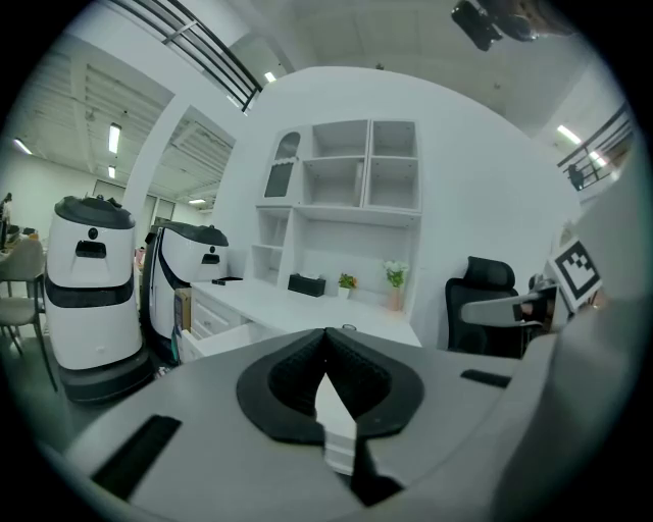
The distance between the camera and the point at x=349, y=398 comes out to 0.08 metres.
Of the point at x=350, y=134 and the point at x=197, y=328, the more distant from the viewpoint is the point at x=350, y=134.
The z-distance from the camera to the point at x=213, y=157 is 2.23 metres.
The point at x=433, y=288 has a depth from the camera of 0.81 metres.
